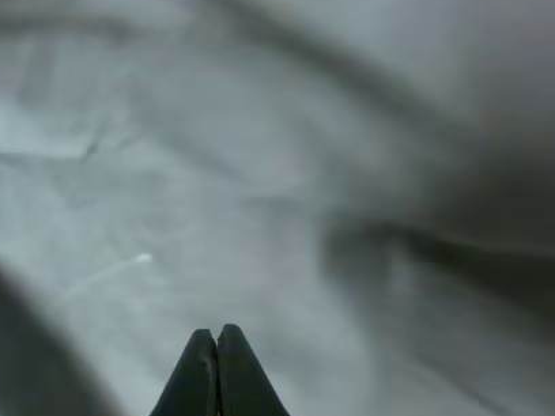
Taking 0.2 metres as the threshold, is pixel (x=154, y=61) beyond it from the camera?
No
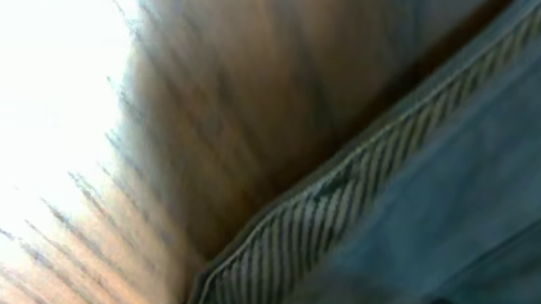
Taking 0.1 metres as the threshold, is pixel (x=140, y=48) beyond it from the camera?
No
